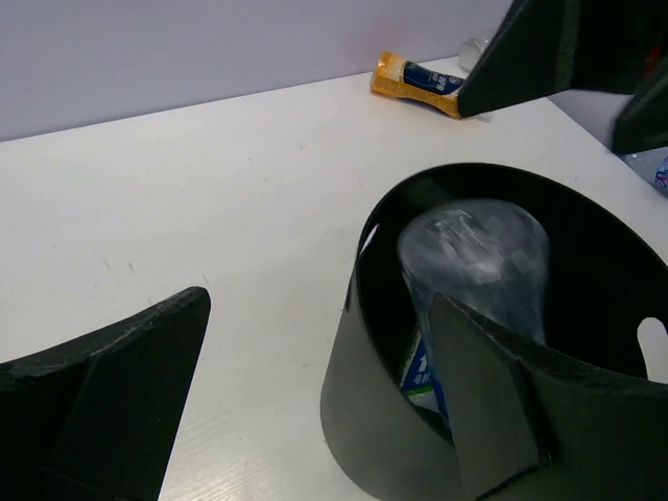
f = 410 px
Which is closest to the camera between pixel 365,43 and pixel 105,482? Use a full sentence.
Comparing pixel 365,43 and pixel 105,482, the smaller distance from the camera belongs to pixel 105,482.
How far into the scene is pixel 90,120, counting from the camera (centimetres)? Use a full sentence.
Measured from the camera, pixel 90,120 is 58.5 centimetres away.
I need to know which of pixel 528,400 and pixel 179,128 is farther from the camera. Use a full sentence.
Seen from the camera, of pixel 528,400 and pixel 179,128 the further one is pixel 179,128.
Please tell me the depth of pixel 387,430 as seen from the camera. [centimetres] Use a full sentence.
Along the camera's viewing axis, pixel 387,430 is 22.3 centimetres out.
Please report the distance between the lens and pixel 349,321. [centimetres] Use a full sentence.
Seen from the camera, pixel 349,321 lies at a depth of 22.7 centimetres.
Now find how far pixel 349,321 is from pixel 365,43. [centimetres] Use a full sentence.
The Euclidean distance from pixel 365,43 to pixel 349,321 measures 63.1 centimetres.
